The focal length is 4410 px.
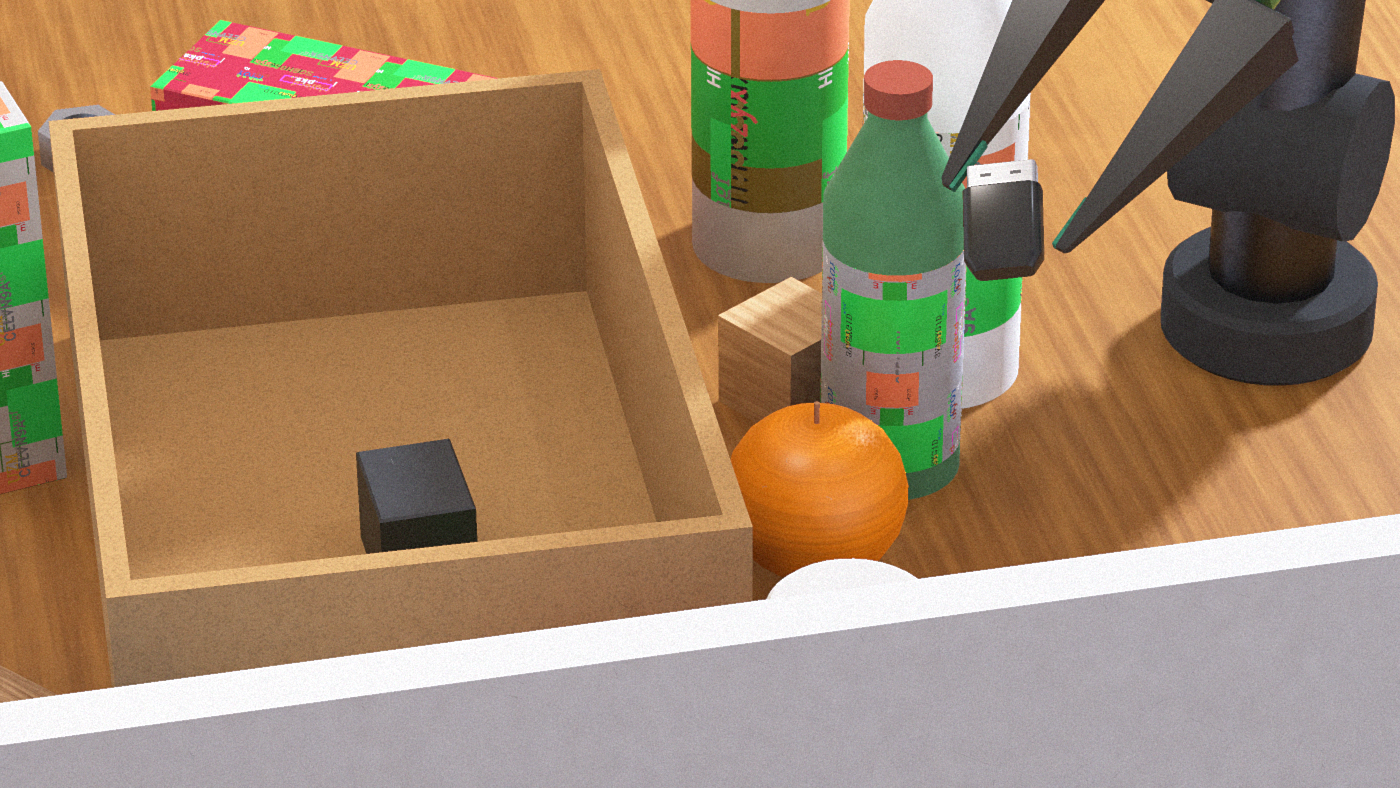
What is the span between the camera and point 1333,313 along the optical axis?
2067mm

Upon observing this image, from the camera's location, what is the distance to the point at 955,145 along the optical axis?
68.87 inches

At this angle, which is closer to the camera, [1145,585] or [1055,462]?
[1145,585]

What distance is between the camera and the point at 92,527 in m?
1.988

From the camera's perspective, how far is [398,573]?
5.778 feet

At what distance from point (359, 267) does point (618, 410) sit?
15.3 cm

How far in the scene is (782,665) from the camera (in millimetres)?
1333

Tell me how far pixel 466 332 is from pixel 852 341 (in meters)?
0.237

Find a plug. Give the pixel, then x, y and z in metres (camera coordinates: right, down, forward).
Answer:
(1003, 220), at (0.119, -0.068, 1.728)

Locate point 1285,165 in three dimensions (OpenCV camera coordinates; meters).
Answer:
(0.268, -0.105, 2.021)

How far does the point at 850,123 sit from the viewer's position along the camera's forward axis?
228.5 centimetres

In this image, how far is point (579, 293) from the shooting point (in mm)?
2144

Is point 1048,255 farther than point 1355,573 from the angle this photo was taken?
Yes

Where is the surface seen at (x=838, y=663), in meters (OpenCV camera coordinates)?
(0.042, 0.082, 1.337)

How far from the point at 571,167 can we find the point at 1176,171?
28.8cm

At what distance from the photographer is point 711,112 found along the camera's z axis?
6.948 feet

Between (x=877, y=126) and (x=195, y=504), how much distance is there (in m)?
0.357

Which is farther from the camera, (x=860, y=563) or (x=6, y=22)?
(x=6, y=22)
